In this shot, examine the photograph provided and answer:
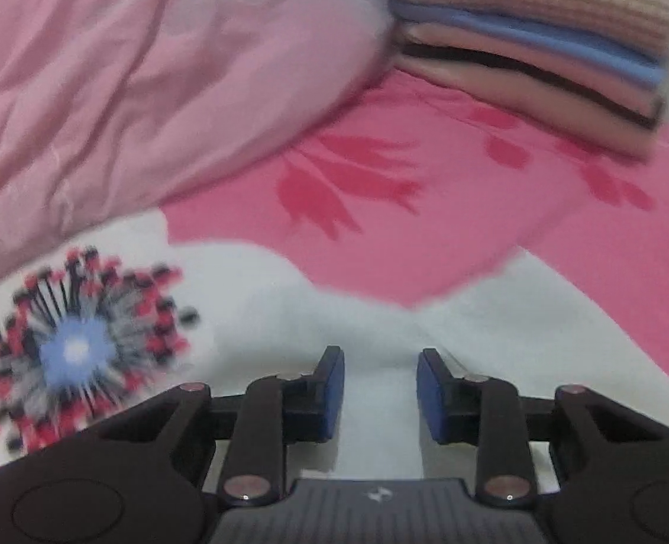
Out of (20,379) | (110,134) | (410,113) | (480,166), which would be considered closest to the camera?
(20,379)

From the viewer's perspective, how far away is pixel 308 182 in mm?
294

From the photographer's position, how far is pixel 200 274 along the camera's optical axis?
0.766ft

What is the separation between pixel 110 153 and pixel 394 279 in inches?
7.73

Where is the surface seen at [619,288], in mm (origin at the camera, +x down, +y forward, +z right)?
(11, 226, 170)

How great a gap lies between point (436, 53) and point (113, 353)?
405 mm

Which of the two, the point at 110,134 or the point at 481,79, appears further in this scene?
the point at 481,79

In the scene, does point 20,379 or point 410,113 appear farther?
point 410,113

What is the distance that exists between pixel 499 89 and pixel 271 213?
27.1cm

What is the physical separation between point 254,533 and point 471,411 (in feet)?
0.201

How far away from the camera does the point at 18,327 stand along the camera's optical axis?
0.201 metres

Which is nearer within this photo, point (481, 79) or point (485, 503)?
point (485, 503)

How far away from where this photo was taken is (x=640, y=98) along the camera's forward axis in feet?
0.937

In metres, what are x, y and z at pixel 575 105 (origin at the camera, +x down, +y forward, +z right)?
(-0.153, 0.343, 0.219)

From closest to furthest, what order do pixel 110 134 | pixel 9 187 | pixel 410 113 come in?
pixel 9 187
pixel 110 134
pixel 410 113

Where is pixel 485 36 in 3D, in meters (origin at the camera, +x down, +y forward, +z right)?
(-0.221, 0.356, 0.138)

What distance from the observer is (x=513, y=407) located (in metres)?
0.086

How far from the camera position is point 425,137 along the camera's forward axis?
34.5 cm

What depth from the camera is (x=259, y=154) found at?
11.94 inches

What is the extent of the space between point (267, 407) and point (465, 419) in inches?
1.78

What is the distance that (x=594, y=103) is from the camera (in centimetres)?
33.0

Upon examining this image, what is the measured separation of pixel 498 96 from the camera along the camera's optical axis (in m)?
0.392

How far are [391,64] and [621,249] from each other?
1.000ft
